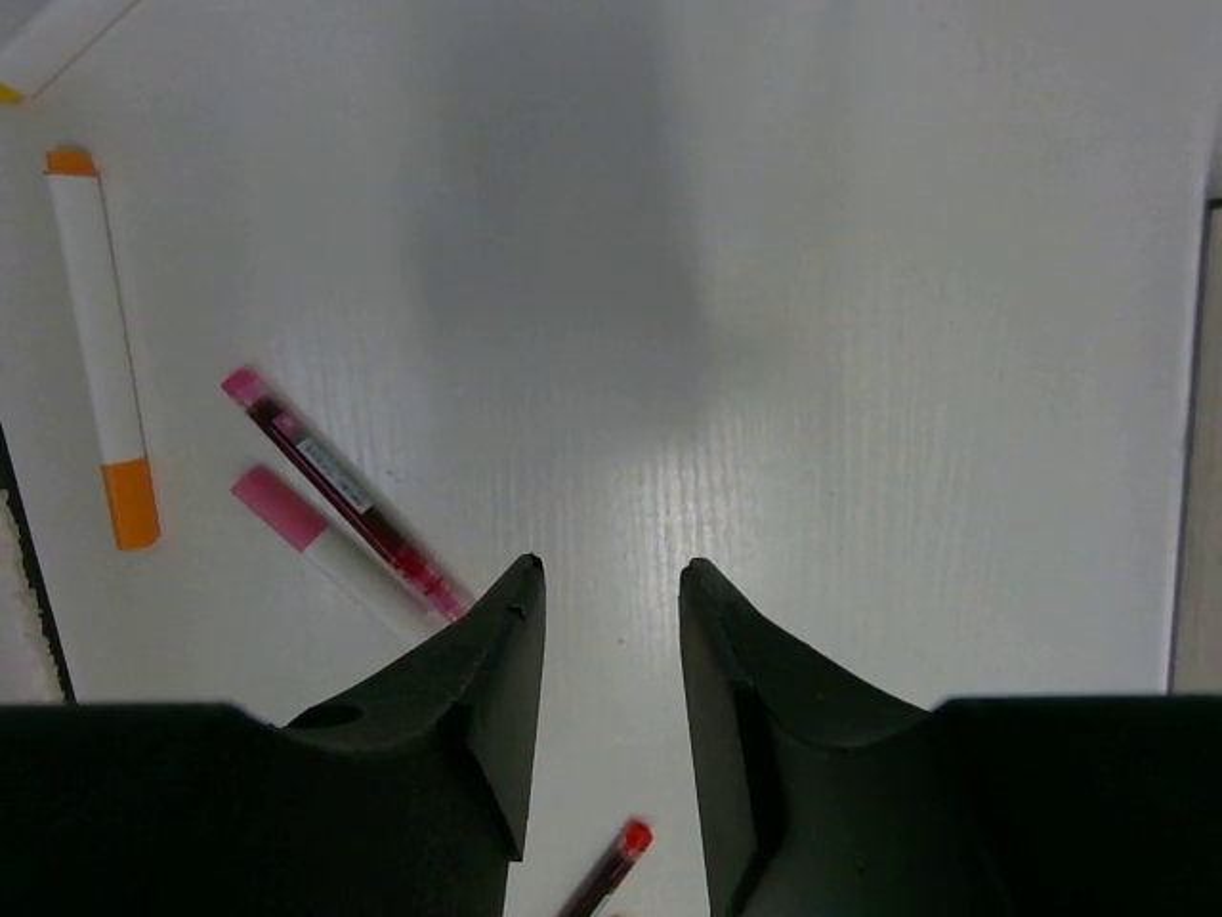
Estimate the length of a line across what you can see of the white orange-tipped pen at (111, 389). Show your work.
Physical span ≈ 12.3 cm
Opposite edges: (67, 148), (141, 546)
Span in the image = √((141 − 67)² + (546 − 148)²) = 405 px
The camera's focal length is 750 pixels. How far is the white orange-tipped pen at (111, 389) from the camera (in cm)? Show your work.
Depth = focal length × physical span ÷ span in the image = 750 × 12.3 ÷ 405 = 22.8 cm
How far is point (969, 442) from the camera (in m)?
0.245
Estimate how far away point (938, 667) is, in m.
0.268
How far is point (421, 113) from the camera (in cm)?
21.7
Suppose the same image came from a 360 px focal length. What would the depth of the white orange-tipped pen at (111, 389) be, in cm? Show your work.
Depth = focal length × physical span ÷ span in the image = 360 × 12.3 ÷ 405 = 10.9 cm
